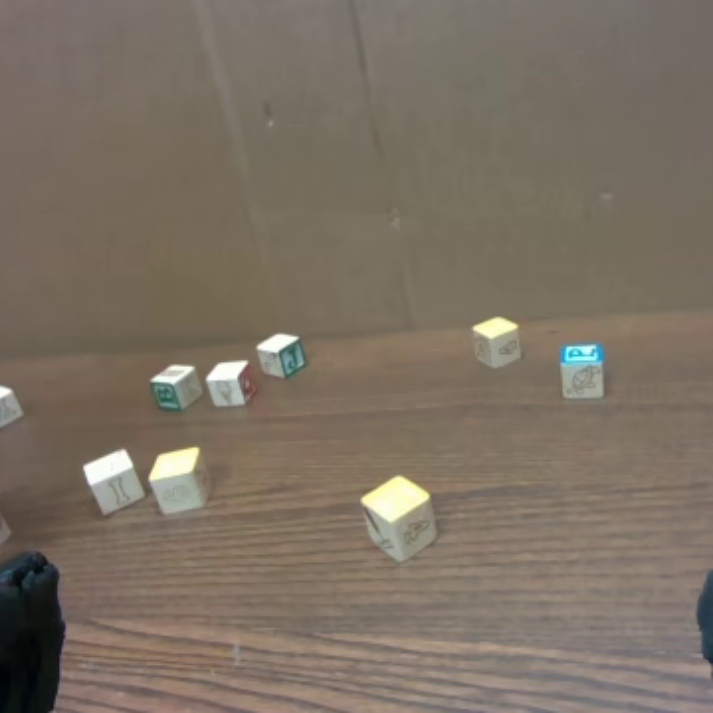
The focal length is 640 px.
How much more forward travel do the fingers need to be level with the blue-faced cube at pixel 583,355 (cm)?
35.6 cm
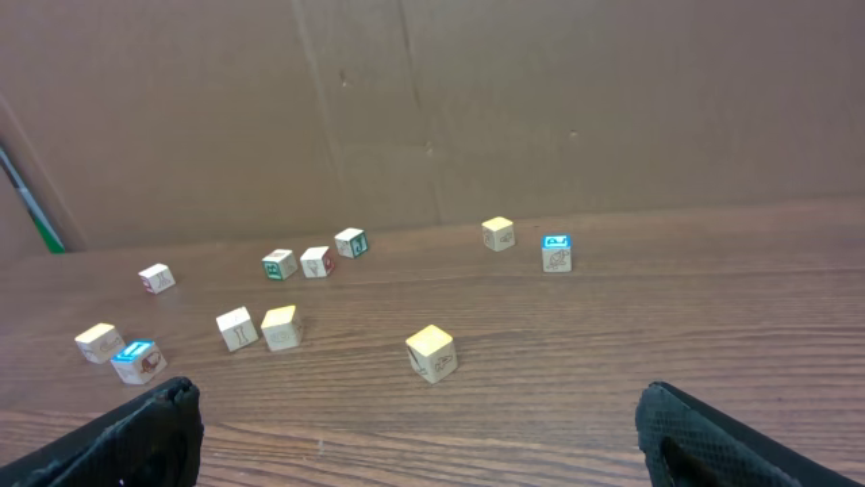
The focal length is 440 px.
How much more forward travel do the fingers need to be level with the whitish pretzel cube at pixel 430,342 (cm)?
21.9 cm
